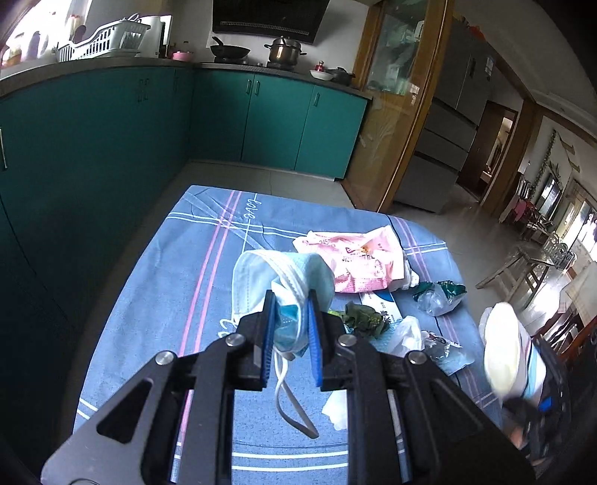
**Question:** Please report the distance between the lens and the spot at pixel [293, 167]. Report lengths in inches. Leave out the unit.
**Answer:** 69.1

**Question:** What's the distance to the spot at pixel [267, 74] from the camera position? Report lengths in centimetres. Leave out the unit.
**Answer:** 126.8

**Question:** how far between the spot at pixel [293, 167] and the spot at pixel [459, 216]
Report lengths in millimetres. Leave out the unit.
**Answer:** 2039

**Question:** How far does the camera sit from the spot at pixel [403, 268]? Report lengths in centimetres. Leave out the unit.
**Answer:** 27.1

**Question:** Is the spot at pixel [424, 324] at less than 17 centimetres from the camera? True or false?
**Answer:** False

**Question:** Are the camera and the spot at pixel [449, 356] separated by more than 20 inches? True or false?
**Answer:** False

